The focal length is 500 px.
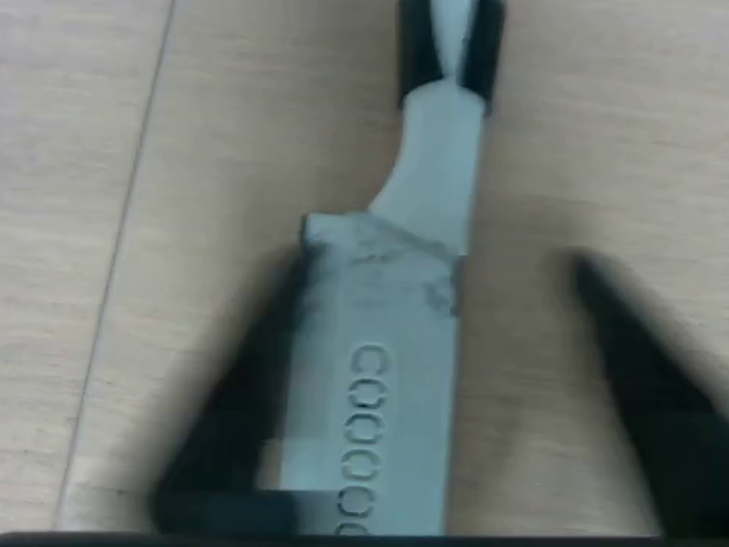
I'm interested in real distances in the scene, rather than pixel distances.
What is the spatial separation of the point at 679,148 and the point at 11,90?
0.211 metres

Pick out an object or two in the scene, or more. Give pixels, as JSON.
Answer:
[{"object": "blade", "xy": [400, 380]}]

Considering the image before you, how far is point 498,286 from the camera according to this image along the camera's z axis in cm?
14.4

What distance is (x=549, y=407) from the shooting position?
136 millimetres

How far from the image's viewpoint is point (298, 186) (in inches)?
6.01

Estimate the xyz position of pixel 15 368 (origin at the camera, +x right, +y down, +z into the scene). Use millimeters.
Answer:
(-98, 27, 147)

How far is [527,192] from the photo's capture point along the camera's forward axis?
148mm

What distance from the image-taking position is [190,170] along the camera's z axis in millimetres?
156

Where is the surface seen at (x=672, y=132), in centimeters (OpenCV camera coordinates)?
(9.6, -4.4, 14.8)

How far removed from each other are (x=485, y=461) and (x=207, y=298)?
91 mm

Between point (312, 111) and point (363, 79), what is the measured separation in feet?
0.064

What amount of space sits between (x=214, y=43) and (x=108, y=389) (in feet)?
0.364

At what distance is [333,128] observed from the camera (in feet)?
0.510

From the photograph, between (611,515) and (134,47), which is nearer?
(611,515)

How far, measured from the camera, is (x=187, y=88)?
0.161 metres

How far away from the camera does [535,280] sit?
14.3 centimetres
